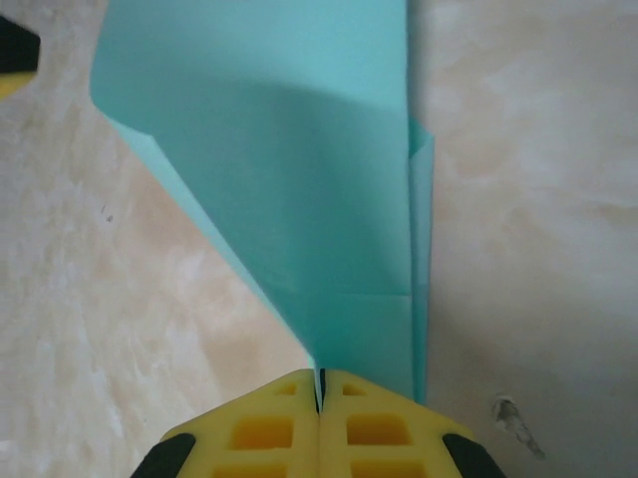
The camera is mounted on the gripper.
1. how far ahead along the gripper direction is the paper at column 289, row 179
43 mm
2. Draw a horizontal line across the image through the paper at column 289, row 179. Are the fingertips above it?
no
